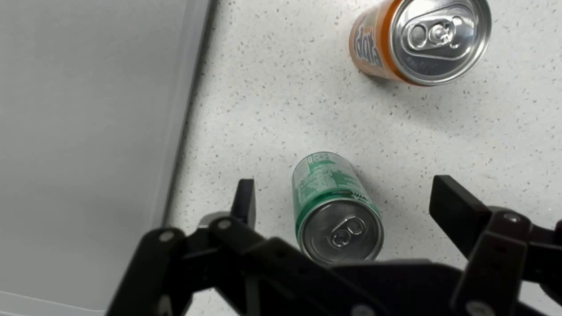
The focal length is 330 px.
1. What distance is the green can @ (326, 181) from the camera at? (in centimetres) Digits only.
22.3
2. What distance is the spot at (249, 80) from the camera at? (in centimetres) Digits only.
27.9
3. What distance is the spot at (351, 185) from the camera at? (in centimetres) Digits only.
21.6
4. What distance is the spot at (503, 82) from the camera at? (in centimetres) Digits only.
28.0
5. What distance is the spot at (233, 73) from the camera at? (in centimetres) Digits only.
27.7
